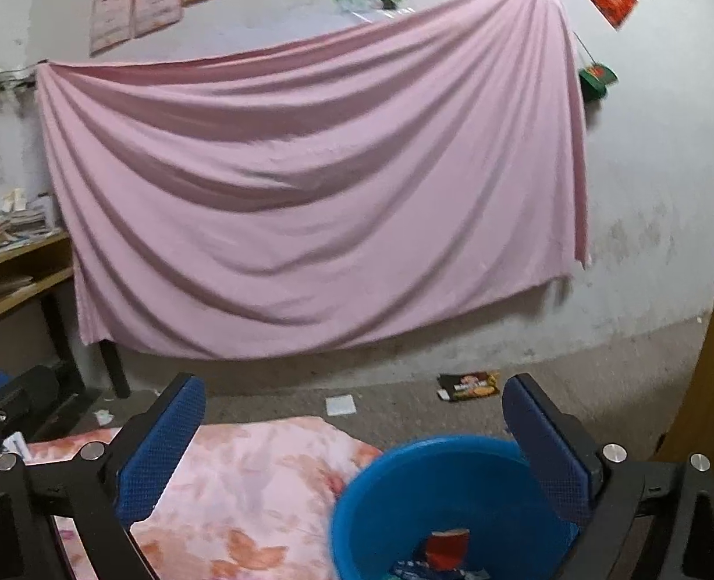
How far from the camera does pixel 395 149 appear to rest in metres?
0.987

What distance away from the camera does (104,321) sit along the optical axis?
104.3cm

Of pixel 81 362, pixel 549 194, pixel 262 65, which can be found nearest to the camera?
pixel 262 65

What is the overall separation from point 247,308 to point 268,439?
72.3 centimetres

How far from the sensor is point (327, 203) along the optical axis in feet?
3.373

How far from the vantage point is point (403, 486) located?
0.397 meters

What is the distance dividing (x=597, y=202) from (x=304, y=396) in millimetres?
1313

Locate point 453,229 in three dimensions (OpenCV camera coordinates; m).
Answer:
(0.288, -0.179, 1.037)

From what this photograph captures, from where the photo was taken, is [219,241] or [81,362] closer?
[219,241]

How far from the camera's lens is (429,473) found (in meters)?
0.407

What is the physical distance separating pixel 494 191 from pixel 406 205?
0.920ft

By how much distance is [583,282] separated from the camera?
119.8 cm

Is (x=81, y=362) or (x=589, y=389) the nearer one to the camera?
(x=589, y=389)

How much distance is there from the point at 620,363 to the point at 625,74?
3.876ft

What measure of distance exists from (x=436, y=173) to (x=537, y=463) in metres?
1.030

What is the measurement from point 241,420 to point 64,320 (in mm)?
900

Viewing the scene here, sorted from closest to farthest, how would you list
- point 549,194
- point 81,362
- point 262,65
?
1. point 262,65
2. point 549,194
3. point 81,362

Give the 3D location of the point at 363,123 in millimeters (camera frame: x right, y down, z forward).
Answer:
(20, -481, 956)

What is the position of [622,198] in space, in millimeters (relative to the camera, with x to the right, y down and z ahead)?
(1052, -345, 1093)

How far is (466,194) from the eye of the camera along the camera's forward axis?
101.6cm

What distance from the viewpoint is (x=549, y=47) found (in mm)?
858

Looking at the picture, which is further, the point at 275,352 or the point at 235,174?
the point at 275,352

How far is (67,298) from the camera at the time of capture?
1.114 metres
